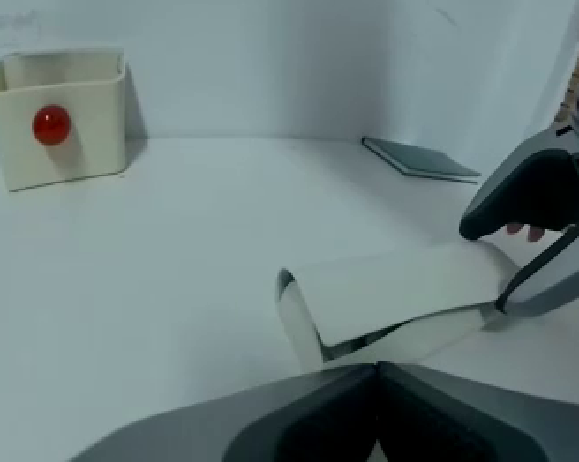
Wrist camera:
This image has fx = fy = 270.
range to the spot at pixel (477,34) (inches): 18.5
depth of the spot at pixel (433,48) (inches): 17.6
the spot at pixel (530,67) observed depth (inches): 20.3
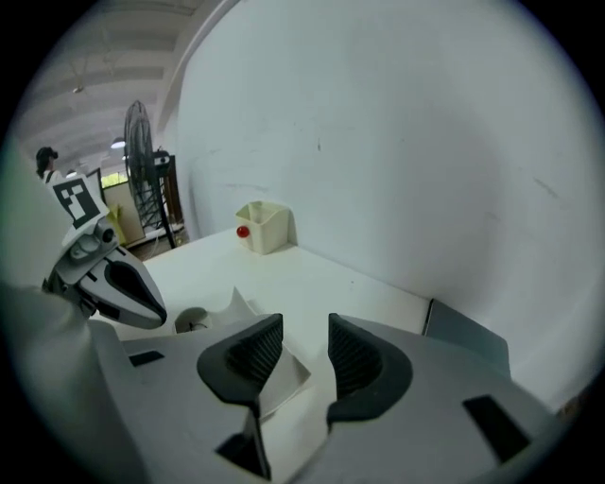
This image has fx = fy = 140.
range to the spot at pixel (201,174) (inches): 26.4
depth of the spot at pixel (199,151) (inches): 24.4
the spot at pixel (347,126) observed depth (inches): 9.2
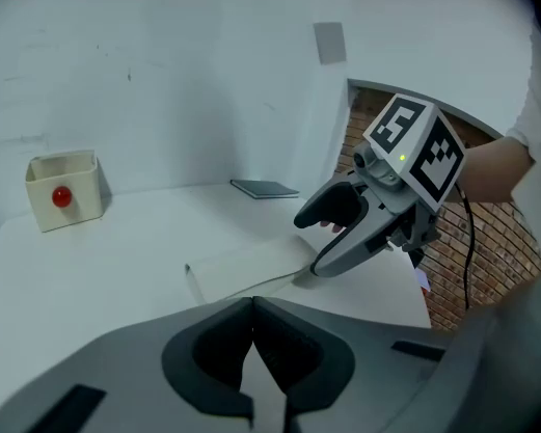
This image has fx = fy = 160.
range to the spot at pixel (204,191) (inches): 16.0
depth of the spot at pixel (208,112) (inches): 14.5
the spot at pixel (164,111) observed depth (inches): 10.9
